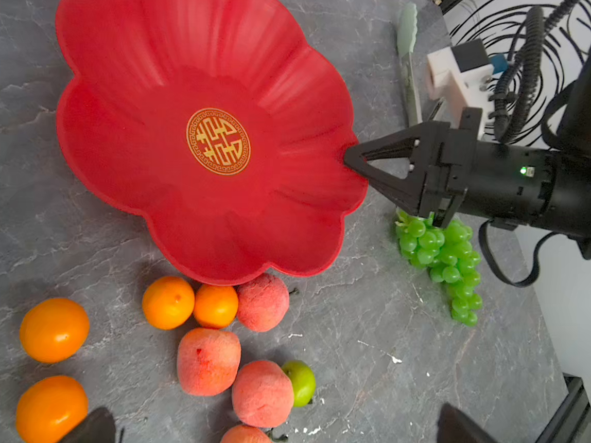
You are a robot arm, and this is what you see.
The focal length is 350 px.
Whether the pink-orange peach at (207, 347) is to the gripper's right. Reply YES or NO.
NO
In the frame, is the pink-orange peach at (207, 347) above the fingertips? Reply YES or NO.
YES.
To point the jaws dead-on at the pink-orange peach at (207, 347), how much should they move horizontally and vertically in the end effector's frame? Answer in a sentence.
In the gripper frame, pointing the fingers straight at the pink-orange peach at (207, 347) calls for a shift of 0.044 m to the left and 0.077 m down.
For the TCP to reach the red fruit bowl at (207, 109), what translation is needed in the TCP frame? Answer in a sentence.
The end effector reaches the red fruit bowl at (207, 109) with its fingertips after moving 0.061 m to the left, 0.035 m up and 0.250 m forward.
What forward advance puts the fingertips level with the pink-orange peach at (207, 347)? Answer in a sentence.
The forward distance from the fingertips along the gripper's axis to the pink-orange peach at (207, 347) is 0.100 m.
